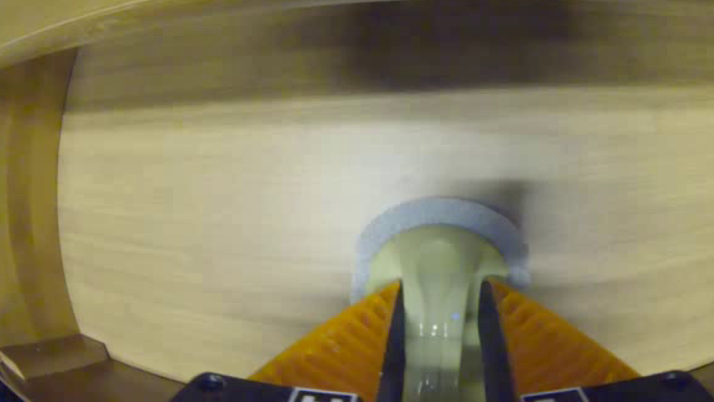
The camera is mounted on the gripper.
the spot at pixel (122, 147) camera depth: 9 inches
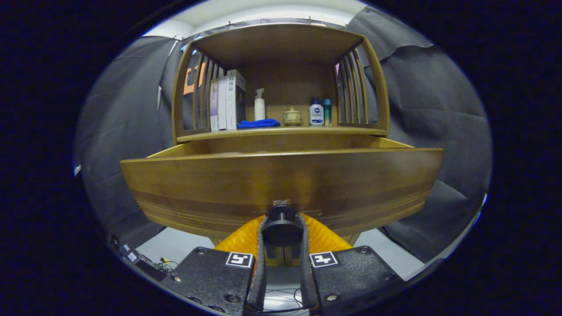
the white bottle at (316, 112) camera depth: 23 inches
